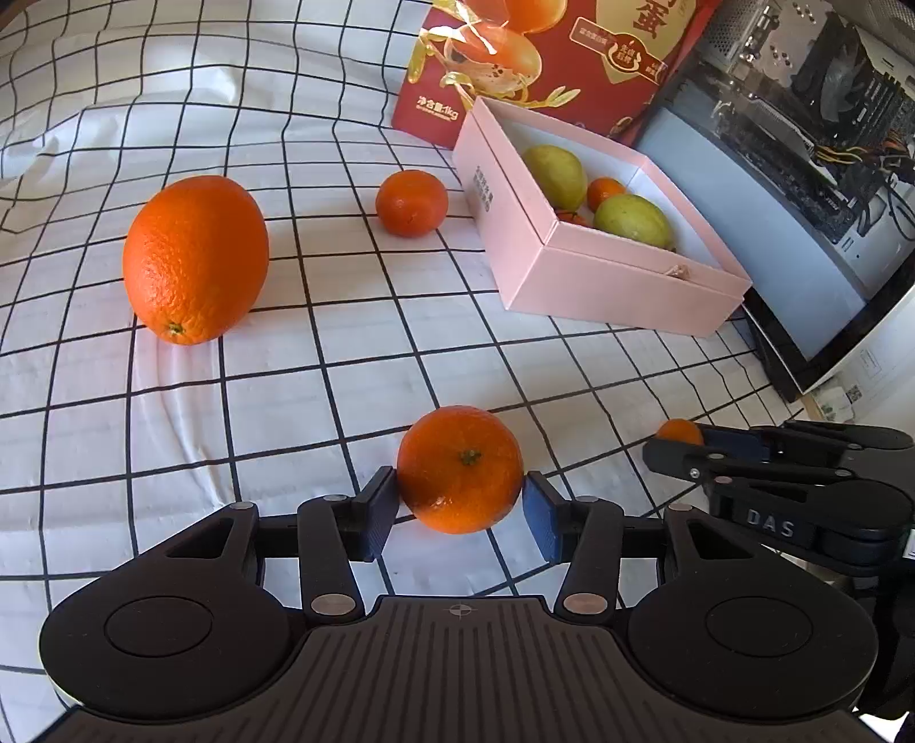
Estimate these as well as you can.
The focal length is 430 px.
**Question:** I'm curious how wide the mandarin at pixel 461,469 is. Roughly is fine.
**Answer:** About 4 cm across.

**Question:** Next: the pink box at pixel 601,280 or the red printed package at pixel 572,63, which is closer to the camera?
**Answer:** The pink box is closer.

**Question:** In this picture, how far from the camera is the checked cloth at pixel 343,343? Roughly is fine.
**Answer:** Roughly 20 cm from the viewpoint.

